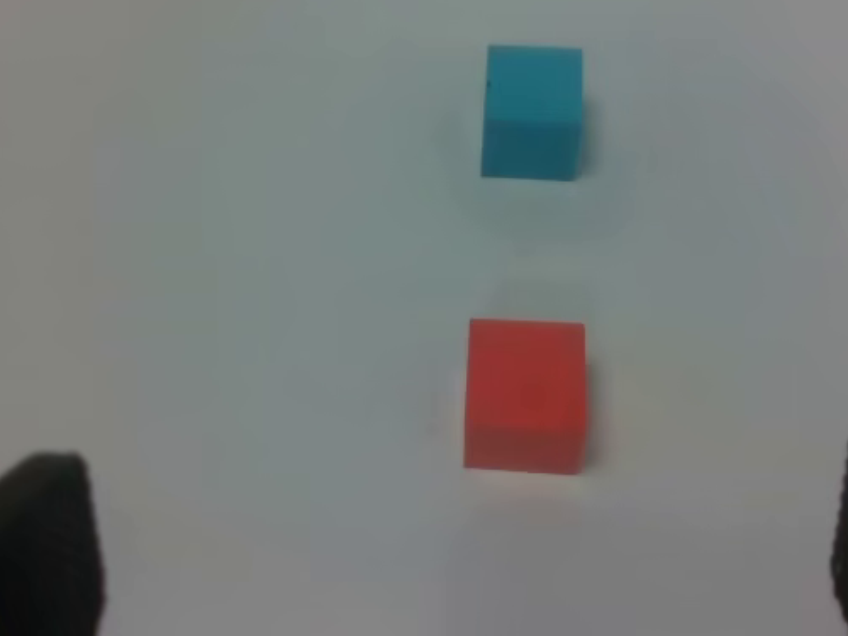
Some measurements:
the red matte cube near (x=526, y=406) ahead of fingertips along the approach axis	19 cm
measured fingertip distance to the cyan cube near (x=533, y=109)	31 cm
the red matte cube near (x=526, y=406) left-right relation to gripper	Right
